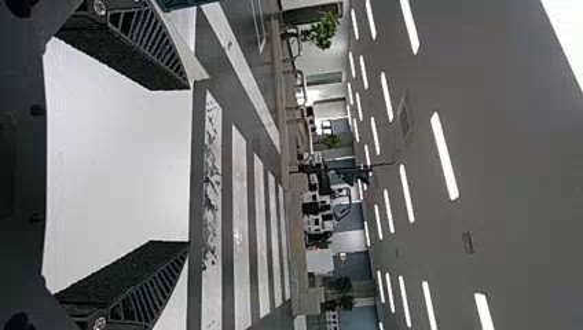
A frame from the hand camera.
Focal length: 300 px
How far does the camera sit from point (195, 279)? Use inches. Depth: 85.8 in.
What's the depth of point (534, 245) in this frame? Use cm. Somewhere near 249.5 cm.
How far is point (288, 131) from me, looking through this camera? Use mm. Roughly 7646 mm from the viewpoint.
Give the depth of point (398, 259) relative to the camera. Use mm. That's 8026 mm.
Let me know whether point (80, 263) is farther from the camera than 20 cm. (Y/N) Y.
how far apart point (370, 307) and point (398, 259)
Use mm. 5567 mm or so.
